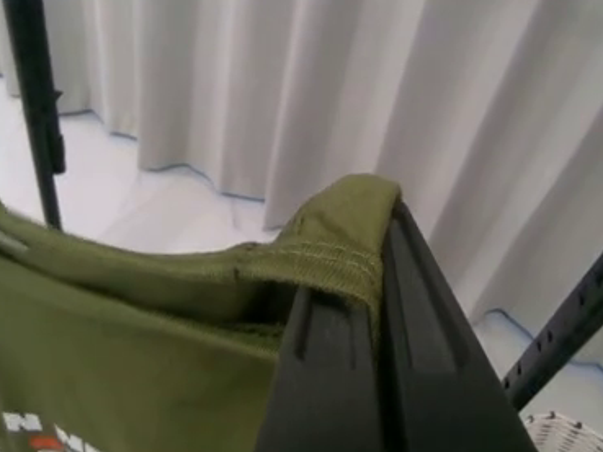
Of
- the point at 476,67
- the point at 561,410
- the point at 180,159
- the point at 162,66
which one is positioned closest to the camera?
the point at 476,67

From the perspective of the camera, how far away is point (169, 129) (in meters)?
1.51

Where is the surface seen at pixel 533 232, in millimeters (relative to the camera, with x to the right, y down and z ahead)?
(495, 14, 1114)

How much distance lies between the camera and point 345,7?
1094mm

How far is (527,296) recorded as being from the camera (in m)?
1.27

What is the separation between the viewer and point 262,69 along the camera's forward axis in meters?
1.28

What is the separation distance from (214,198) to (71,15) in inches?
25.92

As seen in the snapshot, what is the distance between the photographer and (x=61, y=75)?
1.59 m

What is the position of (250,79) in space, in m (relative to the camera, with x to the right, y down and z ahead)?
(-0.125, -0.362, 1.299)

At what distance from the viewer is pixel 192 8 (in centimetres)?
129.5

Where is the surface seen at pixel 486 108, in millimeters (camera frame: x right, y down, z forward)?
(363, -232, 1027)

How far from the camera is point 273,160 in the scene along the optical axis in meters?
1.34

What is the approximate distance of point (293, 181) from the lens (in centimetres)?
138.5

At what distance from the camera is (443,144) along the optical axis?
1156 millimetres

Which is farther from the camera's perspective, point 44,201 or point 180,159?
point 180,159

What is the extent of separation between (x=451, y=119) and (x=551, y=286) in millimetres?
463

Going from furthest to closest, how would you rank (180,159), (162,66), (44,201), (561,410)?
1. (180,159)
2. (162,66)
3. (561,410)
4. (44,201)

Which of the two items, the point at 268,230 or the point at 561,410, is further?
the point at 268,230

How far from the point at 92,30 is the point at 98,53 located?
63mm

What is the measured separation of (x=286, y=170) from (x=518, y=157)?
56.4cm

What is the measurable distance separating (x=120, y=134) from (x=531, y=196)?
47.86 inches

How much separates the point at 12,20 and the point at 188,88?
0.78m

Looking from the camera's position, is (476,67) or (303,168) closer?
(476,67)
